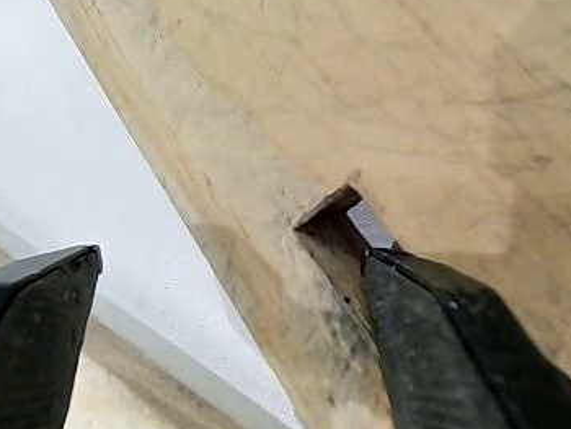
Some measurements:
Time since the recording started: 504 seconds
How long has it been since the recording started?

504 seconds

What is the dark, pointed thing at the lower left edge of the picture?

a gripper finger

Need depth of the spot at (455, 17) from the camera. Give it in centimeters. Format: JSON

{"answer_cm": 9.8}

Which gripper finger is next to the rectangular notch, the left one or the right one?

the right one

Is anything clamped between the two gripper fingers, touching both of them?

no, nothing touches both

